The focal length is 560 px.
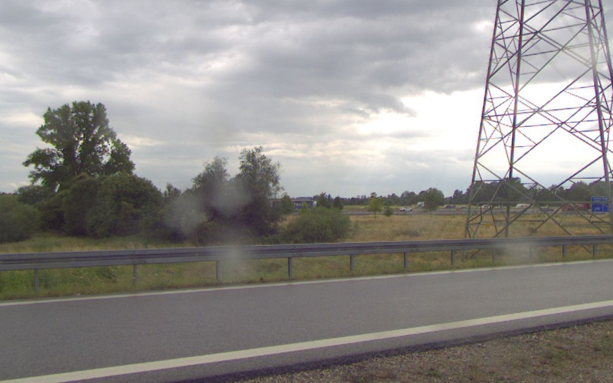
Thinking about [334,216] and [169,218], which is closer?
[334,216]

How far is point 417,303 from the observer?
8.94 meters

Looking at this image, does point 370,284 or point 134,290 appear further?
point 370,284

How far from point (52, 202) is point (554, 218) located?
62.6 metres

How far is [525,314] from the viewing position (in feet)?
27.0

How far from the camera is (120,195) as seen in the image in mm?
67050

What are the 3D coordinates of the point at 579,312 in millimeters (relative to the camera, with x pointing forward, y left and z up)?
(8256, -3775, -1623)

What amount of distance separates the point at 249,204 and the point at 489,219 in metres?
23.9

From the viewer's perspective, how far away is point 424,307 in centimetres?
847

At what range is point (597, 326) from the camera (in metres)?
7.14

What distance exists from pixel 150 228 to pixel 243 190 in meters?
11.0

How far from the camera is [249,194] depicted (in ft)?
196

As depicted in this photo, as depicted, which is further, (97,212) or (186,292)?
(97,212)

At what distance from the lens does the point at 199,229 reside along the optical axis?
173 ft

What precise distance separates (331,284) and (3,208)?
198ft

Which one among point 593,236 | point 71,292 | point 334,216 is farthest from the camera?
point 334,216

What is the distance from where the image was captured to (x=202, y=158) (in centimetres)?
6068

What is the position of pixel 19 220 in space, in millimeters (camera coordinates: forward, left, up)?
(60251, 32356, -3139)

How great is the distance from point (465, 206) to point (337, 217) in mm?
15754

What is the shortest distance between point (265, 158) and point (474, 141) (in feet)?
82.4

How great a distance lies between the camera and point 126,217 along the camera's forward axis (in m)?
65.9

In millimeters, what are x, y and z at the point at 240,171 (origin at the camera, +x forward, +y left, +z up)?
(60685, 7314, 2026)

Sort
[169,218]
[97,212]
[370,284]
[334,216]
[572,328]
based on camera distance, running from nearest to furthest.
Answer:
[572,328] < [370,284] < [334,216] < [169,218] < [97,212]
